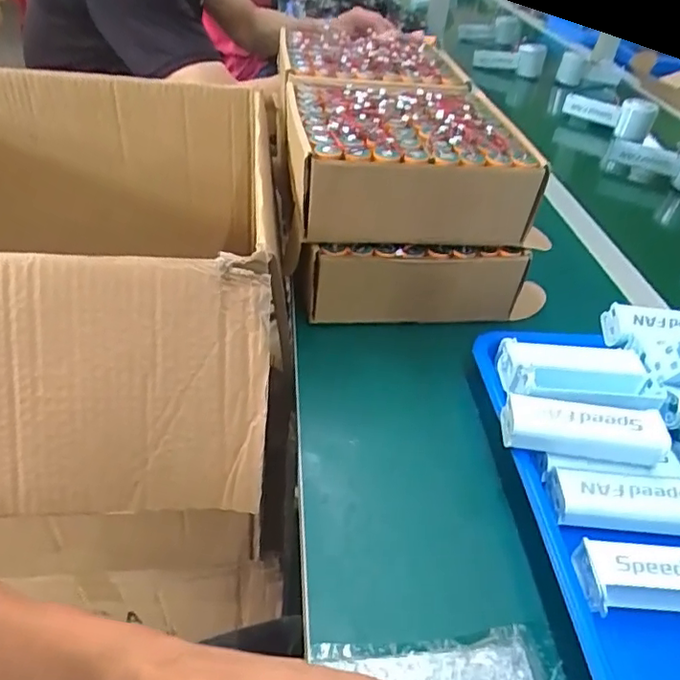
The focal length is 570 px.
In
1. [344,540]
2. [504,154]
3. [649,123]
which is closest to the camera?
[344,540]

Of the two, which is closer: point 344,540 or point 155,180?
point 344,540

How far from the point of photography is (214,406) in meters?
0.398

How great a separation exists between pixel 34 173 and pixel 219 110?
0.235m

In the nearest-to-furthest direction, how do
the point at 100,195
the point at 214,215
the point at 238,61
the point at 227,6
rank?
the point at 100,195 < the point at 214,215 < the point at 227,6 < the point at 238,61

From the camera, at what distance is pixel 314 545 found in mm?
356

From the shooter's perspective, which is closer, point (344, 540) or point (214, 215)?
point (344, 540)

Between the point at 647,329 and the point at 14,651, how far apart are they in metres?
0.478

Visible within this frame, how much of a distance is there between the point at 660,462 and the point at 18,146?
0.723m

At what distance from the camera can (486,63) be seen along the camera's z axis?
3.816 feet

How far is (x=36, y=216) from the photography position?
0.716 m

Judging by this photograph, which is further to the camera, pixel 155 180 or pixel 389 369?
pixel 155 180

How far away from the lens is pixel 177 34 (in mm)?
750

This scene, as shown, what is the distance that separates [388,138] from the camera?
44.3 centimetres

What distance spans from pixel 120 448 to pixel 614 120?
0.931 metres

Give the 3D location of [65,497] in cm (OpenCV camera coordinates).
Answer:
(-18.9, 10.8, 39.2)

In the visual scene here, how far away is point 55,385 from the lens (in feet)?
1.234

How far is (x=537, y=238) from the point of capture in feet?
1.692

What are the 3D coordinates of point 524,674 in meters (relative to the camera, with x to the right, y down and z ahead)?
(0.098, 0.177, 0.303)

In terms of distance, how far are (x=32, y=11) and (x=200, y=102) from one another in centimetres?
40.5

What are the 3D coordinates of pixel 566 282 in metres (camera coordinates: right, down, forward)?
(0.273, -0.070, 0.689)

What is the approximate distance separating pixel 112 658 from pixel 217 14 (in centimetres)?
145.8

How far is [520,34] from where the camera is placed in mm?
1309
